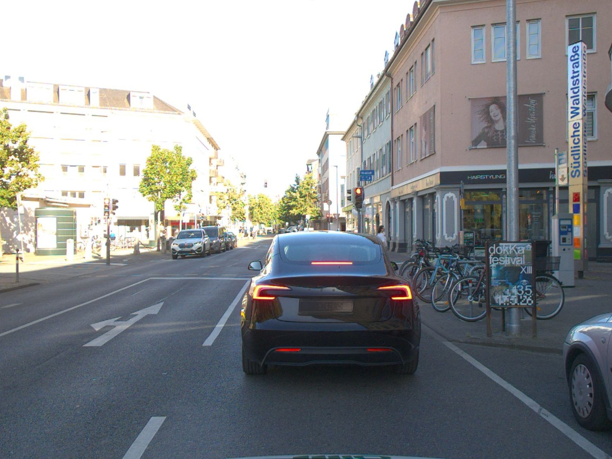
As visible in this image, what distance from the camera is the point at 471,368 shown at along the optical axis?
6789 millimetres

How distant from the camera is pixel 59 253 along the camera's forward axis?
36.5m

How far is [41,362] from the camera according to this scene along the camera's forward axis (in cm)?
716

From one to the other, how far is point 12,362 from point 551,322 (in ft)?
25.0

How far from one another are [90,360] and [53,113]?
256ft

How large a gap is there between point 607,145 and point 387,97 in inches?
749

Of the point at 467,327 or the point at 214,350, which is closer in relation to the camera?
the point at 214,350

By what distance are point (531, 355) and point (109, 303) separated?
903cm

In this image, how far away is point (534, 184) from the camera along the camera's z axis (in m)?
26.1

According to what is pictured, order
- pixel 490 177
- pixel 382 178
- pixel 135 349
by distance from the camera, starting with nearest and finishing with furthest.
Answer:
pixel 135 349
pixel 490 177
pixel 382 178

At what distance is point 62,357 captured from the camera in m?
7.37

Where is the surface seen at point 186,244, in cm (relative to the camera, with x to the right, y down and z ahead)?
(-664, 82, 3430)

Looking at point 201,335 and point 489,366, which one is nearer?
point 489,366

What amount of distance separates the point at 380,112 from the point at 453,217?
19591mm

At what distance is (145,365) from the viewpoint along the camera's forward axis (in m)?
7.05

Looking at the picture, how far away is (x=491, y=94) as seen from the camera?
1050 inches

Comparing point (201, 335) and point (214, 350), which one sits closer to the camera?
point (214, 350)

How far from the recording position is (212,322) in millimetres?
10021

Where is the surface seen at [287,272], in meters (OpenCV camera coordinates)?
(-0.18, 0.39, 5.94)

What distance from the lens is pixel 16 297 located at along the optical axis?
15.4m

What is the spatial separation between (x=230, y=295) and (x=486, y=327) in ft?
21.5

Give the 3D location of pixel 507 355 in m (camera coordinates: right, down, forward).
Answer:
(2.43, 1.46, 7.46)

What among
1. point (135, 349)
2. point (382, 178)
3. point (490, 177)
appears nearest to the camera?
point (135, 349)
